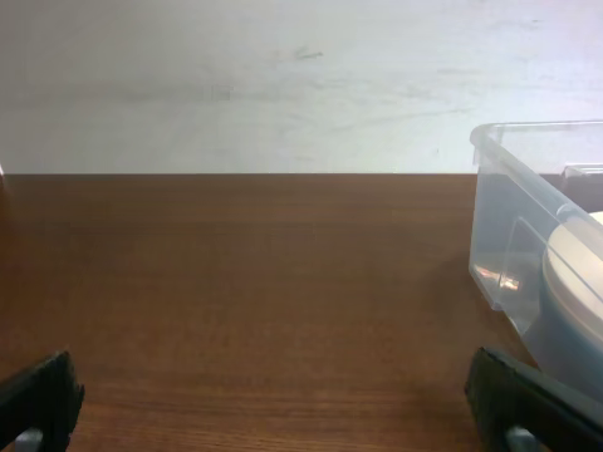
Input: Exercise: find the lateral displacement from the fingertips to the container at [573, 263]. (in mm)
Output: 181 mm right
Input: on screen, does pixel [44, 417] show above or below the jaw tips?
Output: below
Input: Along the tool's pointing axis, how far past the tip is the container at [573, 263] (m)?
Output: 0.142 m
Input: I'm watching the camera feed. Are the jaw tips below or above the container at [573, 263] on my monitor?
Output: below
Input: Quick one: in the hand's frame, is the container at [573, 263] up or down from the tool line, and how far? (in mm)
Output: 56 mm down
